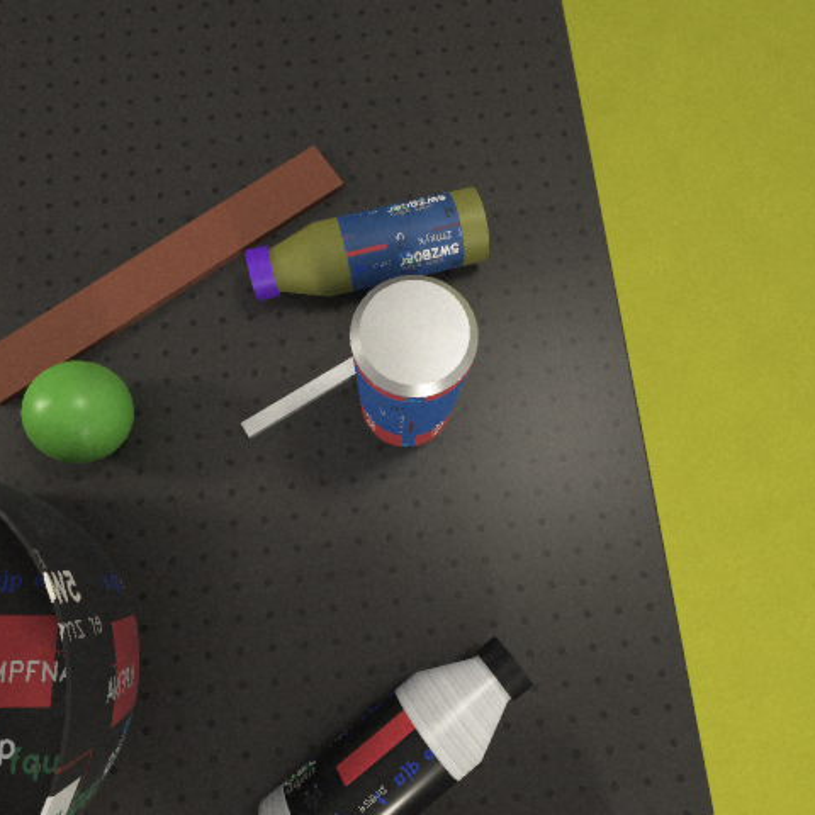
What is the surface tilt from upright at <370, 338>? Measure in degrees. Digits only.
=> 90
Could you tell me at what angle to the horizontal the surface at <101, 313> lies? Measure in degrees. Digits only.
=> 0
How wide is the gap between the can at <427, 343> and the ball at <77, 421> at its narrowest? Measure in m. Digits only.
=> 0.127
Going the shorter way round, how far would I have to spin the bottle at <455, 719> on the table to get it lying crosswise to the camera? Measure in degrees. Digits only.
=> 38
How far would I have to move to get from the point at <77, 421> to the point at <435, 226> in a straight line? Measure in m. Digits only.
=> 0.220
